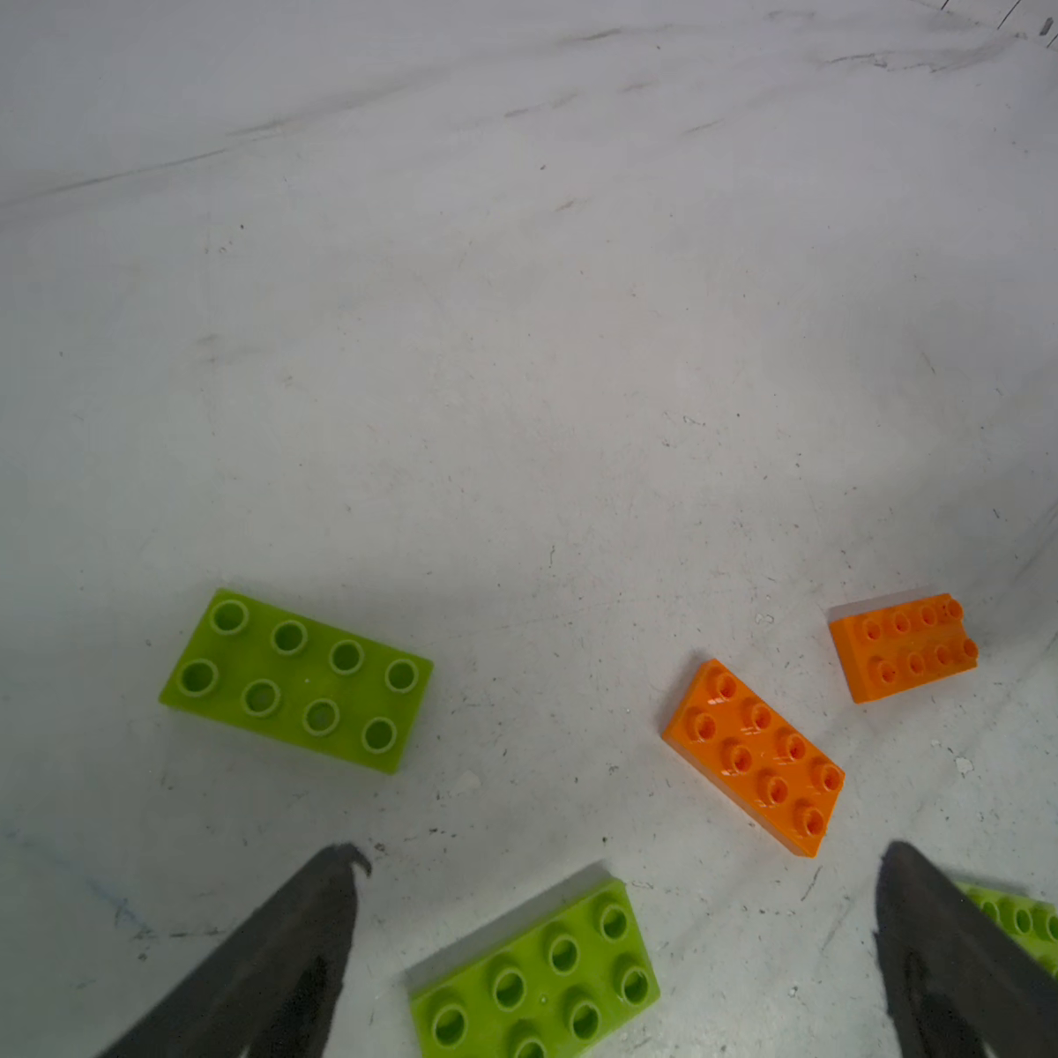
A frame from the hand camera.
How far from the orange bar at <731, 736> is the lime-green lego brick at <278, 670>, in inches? 5.6
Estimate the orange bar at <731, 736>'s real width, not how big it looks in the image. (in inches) 1.3
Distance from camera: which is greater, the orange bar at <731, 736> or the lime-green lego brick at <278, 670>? orange bar
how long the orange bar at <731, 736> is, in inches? 2.5
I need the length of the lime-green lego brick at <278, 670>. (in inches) 2.5
